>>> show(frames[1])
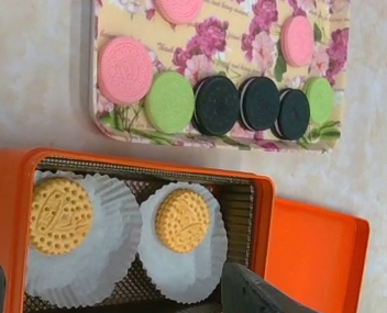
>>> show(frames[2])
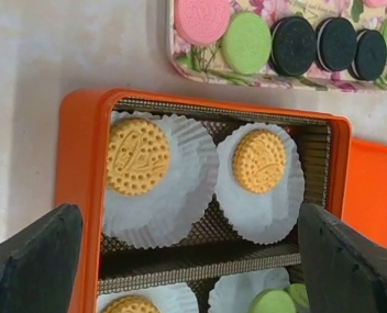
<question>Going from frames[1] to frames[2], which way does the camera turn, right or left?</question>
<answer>Left.</answer>
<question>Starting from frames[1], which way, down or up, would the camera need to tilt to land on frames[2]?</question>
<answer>Down.</answer>
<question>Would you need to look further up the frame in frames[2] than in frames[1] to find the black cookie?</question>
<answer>Yes.</answer>
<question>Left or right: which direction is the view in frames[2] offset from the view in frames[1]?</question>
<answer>Left.</answer>
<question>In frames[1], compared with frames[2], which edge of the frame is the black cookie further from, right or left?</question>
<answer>Right.</answer>
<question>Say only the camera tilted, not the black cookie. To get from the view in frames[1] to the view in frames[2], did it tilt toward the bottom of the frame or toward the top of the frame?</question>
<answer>Toward the bottom of the frame.</answer>
